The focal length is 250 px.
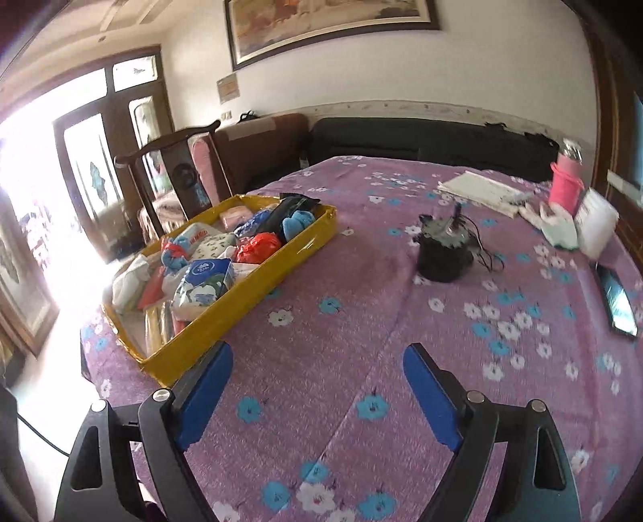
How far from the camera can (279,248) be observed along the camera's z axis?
29.8cm

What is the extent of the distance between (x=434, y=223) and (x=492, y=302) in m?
0.11

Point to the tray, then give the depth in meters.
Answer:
[257, 295], 0.260 meters

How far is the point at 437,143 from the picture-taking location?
48.48 inches

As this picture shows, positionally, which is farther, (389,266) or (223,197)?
(223,197)

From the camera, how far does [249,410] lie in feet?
0.56

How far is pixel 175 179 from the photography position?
77.6 cm

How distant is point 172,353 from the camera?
0.18 m

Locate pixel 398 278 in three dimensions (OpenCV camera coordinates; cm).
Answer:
(9.3, 0.2, 27.1)

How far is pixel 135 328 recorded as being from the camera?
0.795 feet

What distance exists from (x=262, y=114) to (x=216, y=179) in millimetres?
1189

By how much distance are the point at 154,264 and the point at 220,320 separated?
19.0cm

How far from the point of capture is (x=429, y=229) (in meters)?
0.25

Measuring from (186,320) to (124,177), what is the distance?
10.296ft

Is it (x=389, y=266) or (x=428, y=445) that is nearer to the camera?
(x=428, y=445)

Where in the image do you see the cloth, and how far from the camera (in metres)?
(362,329), 0.223 metres

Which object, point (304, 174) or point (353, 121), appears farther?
point (353, 121)

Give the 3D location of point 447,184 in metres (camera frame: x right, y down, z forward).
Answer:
(0.305, -0.218, 0.490)

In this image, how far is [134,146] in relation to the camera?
2.08 meters

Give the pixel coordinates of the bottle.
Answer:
(566,189)
